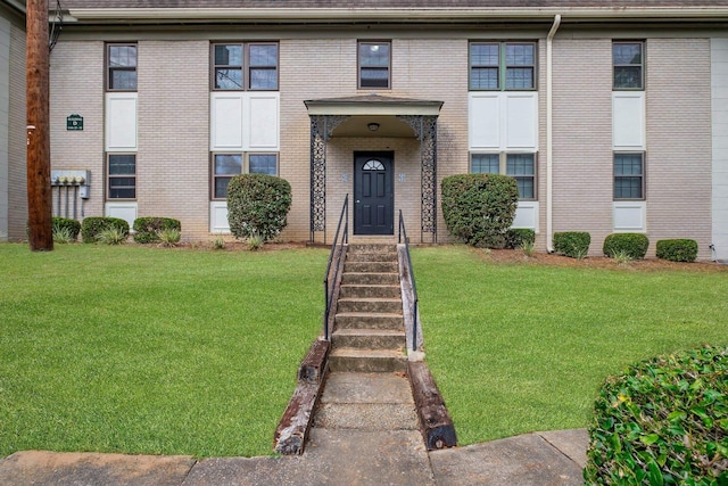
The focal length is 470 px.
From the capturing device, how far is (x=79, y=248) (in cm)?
1021

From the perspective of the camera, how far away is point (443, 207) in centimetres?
1168

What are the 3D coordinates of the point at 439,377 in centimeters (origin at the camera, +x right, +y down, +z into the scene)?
(76, 134, 465)

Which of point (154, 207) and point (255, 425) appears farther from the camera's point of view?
point (154, 207)

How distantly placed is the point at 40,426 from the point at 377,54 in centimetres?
1185

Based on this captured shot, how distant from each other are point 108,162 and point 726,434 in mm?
14555

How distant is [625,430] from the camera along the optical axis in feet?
5.67

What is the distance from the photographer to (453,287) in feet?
25.2

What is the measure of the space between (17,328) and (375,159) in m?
9.36

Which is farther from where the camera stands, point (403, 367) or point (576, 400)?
point (403, 367)

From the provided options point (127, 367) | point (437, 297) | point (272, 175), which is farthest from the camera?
point (272, 175)

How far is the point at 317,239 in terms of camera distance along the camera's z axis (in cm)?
1255

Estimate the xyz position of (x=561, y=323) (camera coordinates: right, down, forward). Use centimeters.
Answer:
(258, 106, 609)

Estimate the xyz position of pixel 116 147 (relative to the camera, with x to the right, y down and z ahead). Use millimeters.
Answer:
(-6938, -2679, 13047)

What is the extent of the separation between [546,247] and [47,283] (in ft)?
36.9

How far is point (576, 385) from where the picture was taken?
4.44m

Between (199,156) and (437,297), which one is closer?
(437,297)

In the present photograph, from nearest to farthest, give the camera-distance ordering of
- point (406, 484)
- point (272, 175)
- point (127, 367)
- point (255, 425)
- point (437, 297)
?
point (406, 484), point (255, 425), point (127, 367), point (437, 297), point (272, 175)

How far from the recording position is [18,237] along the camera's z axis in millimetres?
12555

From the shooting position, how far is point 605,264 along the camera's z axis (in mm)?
10203

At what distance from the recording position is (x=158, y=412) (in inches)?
149

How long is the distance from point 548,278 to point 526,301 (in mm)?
1697

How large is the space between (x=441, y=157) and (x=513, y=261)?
4.11 meters
